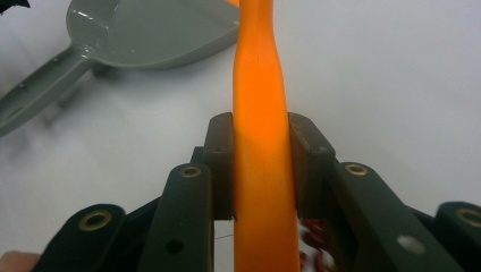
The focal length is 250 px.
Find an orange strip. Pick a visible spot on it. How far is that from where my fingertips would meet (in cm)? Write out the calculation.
Where the fingertips would meet: pixel (259, 154), depth: about 11.2 cm
Orange strip: pixel (266, 246), depth: about 8.0 cm
Forward = object depth - fingertip depth = 8.0 - 11.2 = -3.2 cm
Right of the fingertips: about 0.0 cm
Down from the fingertips: about 2.8 cm
Total distance = sqrt(forward^2 + right^2 + down^2) = sqrt((-3.2)^2 + 0.0^2 + 2.8^2) = 4.3 cm
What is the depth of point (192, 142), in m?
0.200
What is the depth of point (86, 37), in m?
0.232
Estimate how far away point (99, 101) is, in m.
0.230
